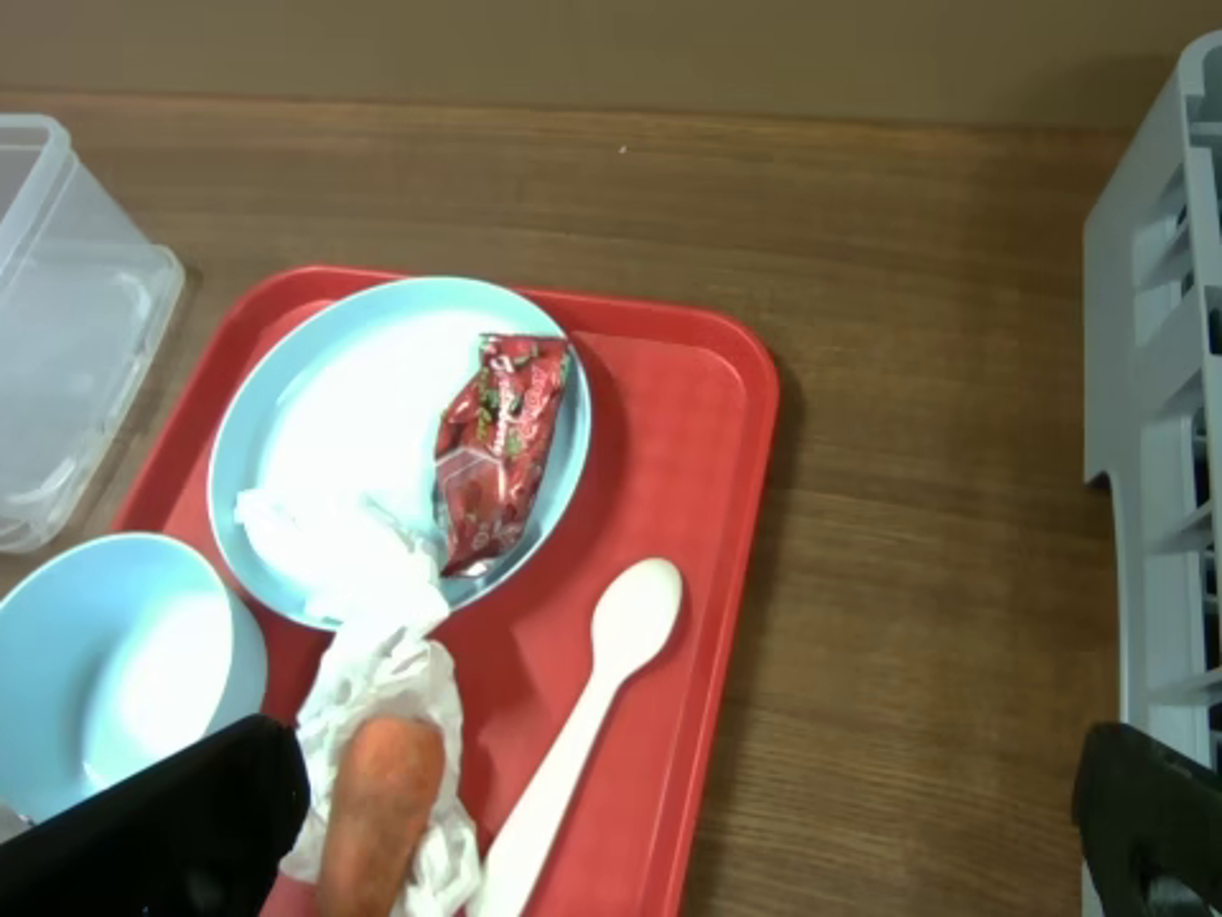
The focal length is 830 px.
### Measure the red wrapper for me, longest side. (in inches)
Roughly 4.5 inches

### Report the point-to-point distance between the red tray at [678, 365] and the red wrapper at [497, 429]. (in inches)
Roughly 3.6 inches

